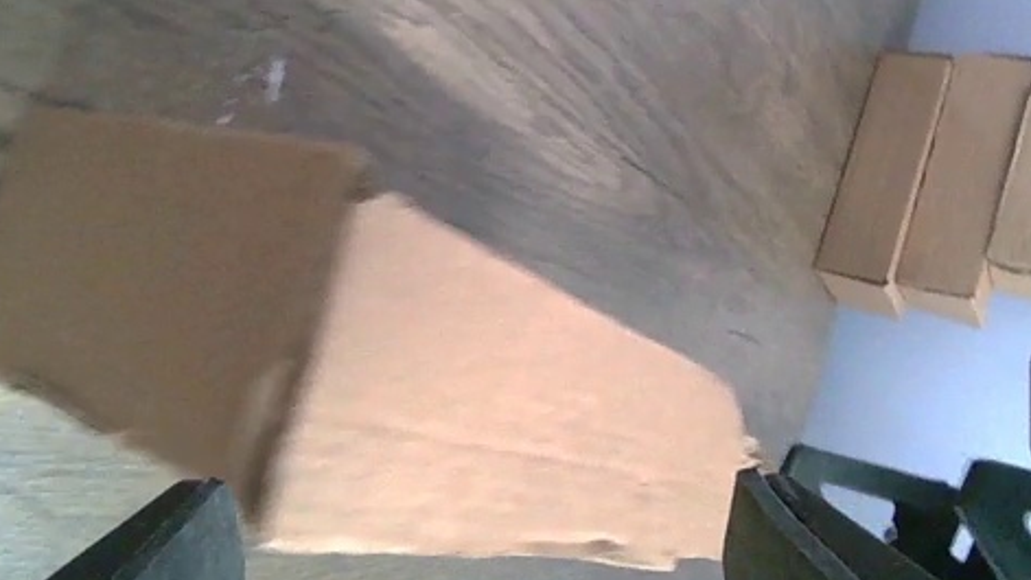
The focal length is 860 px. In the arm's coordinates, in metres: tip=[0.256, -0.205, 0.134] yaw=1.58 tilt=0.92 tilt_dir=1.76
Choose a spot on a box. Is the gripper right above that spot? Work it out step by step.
Box: at (204, 292)
Where the gripper would land: (272, 422)
Gap right in the image ~ 0.004 m
Gap up in the image ~ 0.012 m
Image right, in the arm's axes = (cos(yaw), sin(yaw)) = (cos(1.58), sin(1.58)) = (-0.009, 1.000)
Image up, in the arm's axes = (-sin(yaw), cos(yaw)) = (-1.000, -0.009)
Move = gap right * image right + gap up * image up = 0.004 * (-0.009, 1.000) + 0.012 * (-1.000, -0.009) = (-0.012, 0.004) m
Goal = tip + move = (0.256, -0.205) + (-0.012, 0.004) = (0.244, -0.201) m
Length of the move = sqrt((-0.012)**2 + 0.004**2) = 0.013 m
Lined up (within 0.02 m)? 0.013 < 0.02, so yes
